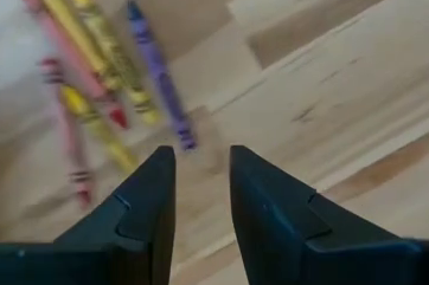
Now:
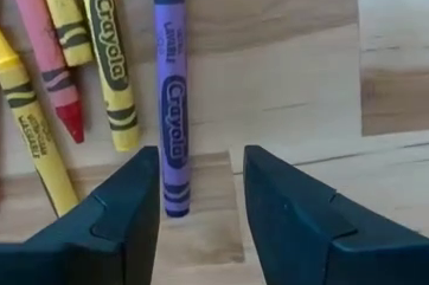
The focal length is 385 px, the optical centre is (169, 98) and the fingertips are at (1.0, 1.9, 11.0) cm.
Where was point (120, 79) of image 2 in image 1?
[137, 86]
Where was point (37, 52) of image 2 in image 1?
[91, 89]
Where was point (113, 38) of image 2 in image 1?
[128, 68]
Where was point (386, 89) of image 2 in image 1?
[262, 41]
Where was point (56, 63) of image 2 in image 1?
[101, 91]
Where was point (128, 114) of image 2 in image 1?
[147, 103]
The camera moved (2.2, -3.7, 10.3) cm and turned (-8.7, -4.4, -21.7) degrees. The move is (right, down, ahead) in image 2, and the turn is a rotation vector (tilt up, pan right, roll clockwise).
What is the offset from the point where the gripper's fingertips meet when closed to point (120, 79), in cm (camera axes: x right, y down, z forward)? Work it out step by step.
Match in image 1: (137, 86)
Lens distortion: small
Corrected for the turn = (137, 86) rotated by (8.7, 4.4, 21.7) degrees = (184, 23)
Shift in x = 184 - 120 = 64 px
Pixels from centre = 184 - 169 = 15 px
Depth = (focal length * move right - pixels from centre * move ahead) / shift = (385 * 2.2 - 15 * 10.3) / 64 = (847 - 154.5) / 64 = 692.5 / 64 = 10.8 cm
Right of the camera = (x - centre x) * depth / focal length = (120 - 169) * 10.8 / 385 = -1.4 cm
Down from the camera = (y - centre y) * depth / focal length = (79 - 98) * 10.8 / 385 = -0.5 cm
Offset = (right, down, depth) - fingertips = (-1.4, -0.5, 10.8) - (1.0, 1.9, 11.0) = (-2.4, -2.4, -0.2) cm
Between the fingers? no
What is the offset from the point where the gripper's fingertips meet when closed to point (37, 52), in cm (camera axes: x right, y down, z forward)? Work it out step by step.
Match in image 1: (91, 89)
Lens distortion: small
Corrected for the turn = (91, 89) rotated by (8.7, 4.4, 21.7) degrees = (139, 9)
Shift in x = 139 - 37 = 102 px
Pixels from centre = 139 - 169 = -30 px
Depth = (focal length * move right - pixels from centre * move ahead) / shift = (385 * 2.2 - (-30) * 10.3) / 102 = (847 - (-309)) / 102 = 1156 / 102 = 11.3 cm
Right of the camera = (x - centre x) * depth / focal length = (37 - 169) * 11.3 / 385 = -3.9 cm
Down from the camera = (y - centre y) * depth / focal length = (52 - 98) * 11.3 / 385 = -1.4 cm
Offset = (right, down, depth) - fingertips = (-3.9, -1.4, 11.3) - (1.0, 1.9, 11.0) = (-4.9, -3.3, 0.3) cm
Between the fingers? no
